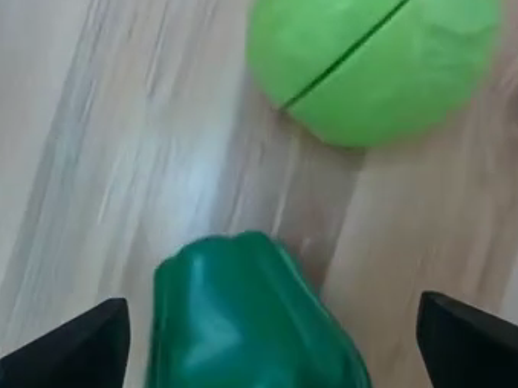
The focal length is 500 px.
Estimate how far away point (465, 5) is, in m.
0.093
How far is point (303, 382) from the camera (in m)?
0.099
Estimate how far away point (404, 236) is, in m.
0.128
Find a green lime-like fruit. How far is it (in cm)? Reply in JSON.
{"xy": [375, 28], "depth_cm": 9.3}
